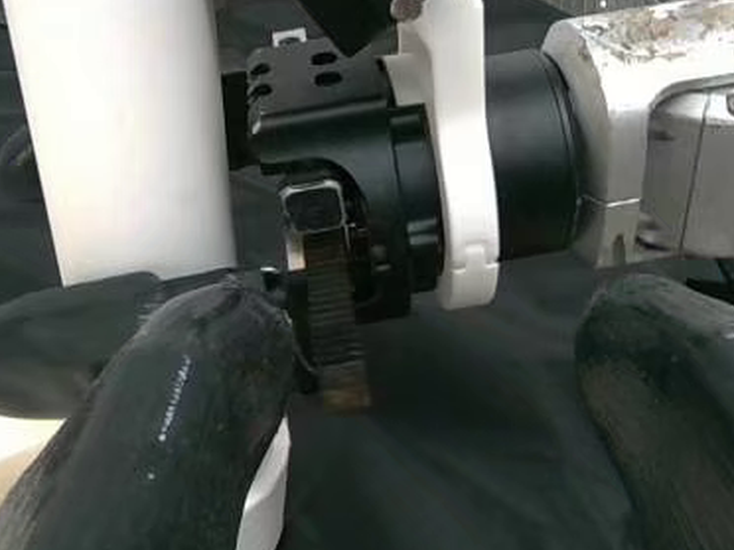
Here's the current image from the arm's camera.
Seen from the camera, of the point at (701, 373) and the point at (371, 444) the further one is the point at (371, 444).
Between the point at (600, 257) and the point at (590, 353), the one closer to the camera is the point at (590, 353).
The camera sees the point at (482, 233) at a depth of 7 inches.
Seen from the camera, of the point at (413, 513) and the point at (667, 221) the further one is the point at (413, 513).
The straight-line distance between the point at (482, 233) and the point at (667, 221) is 2 inches.
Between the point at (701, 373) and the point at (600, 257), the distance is 4 inches.
